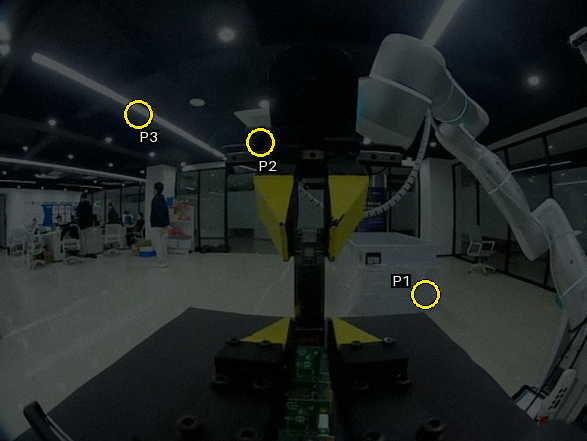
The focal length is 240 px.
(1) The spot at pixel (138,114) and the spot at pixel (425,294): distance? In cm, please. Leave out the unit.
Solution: 496
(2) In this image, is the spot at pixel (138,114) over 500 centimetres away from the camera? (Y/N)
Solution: N
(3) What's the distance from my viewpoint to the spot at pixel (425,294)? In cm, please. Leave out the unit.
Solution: 211
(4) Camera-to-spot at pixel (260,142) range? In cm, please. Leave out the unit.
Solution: 18
